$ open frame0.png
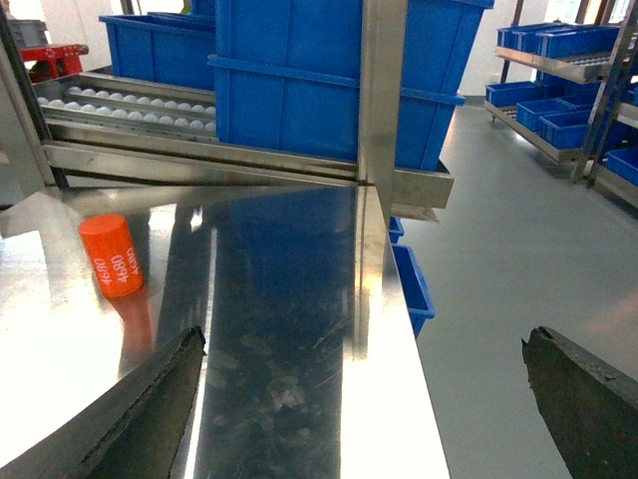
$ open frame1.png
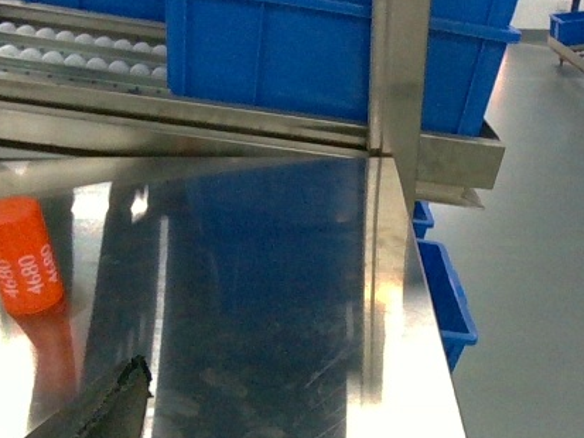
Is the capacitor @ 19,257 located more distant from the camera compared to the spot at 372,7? no
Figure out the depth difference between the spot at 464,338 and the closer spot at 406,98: 33.6 cm
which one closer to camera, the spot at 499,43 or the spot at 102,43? the spot at 499,43
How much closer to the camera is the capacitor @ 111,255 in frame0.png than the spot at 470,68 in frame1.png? 34.1 cm
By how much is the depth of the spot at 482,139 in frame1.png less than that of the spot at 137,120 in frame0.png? 13.3 cm
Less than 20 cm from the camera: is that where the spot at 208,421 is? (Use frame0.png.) no
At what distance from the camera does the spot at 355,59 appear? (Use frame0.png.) 71.8 cm
